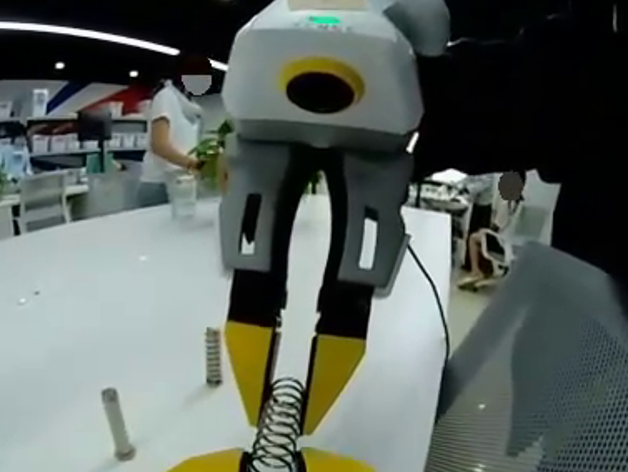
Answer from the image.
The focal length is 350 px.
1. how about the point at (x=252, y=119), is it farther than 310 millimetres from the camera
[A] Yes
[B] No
[B] No
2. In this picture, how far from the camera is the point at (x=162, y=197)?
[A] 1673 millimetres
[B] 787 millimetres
[A] 1673 millimetres
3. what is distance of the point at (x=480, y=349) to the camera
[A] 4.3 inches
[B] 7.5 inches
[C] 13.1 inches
[C] 13.1 inches
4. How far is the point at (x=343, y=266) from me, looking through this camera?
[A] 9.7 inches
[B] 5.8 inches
[B] 5.8 inches
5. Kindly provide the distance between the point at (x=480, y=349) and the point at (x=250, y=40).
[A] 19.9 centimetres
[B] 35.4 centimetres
[B] 35.4 centimetres
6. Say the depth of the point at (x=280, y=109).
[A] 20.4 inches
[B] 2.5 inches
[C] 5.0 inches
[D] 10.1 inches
[C] 5.0 inches
